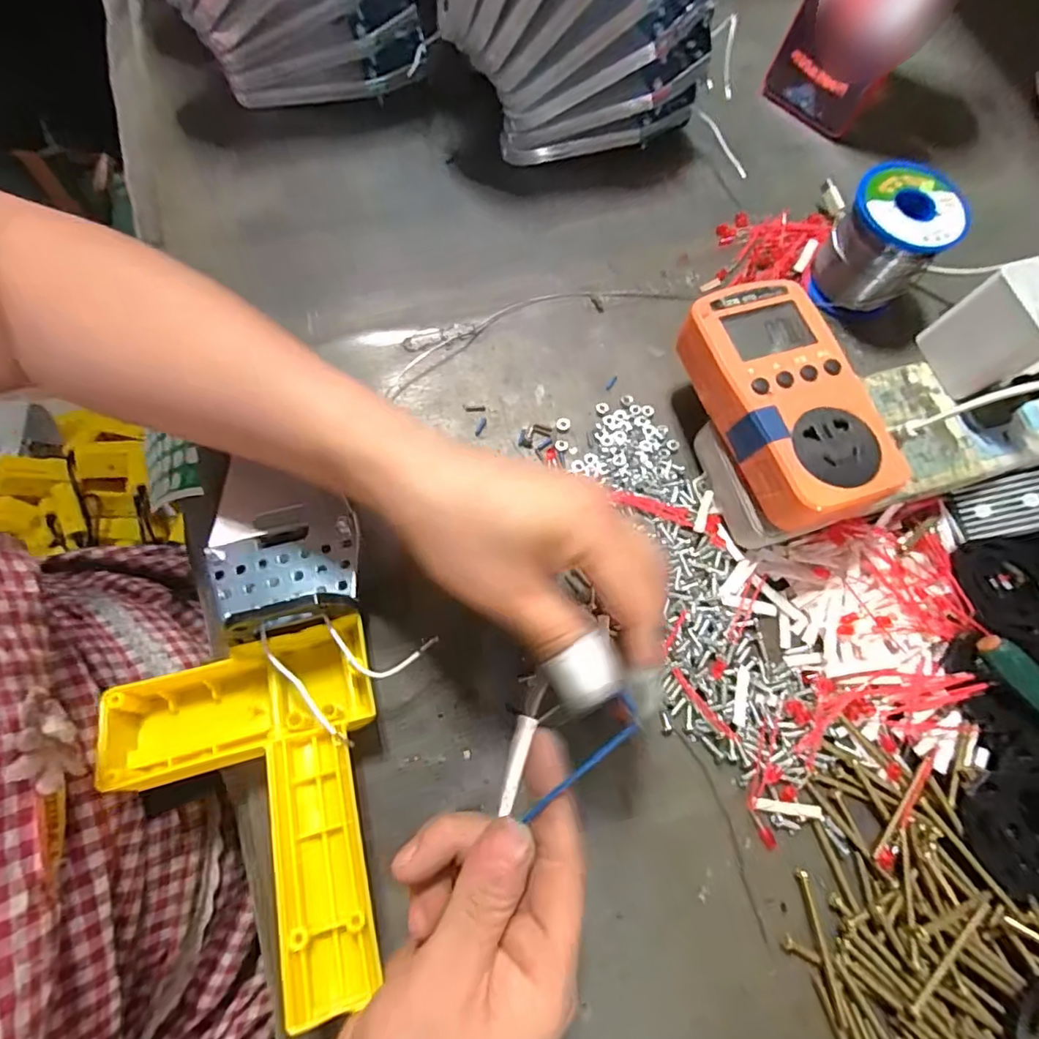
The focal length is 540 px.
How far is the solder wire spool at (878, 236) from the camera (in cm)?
34.8
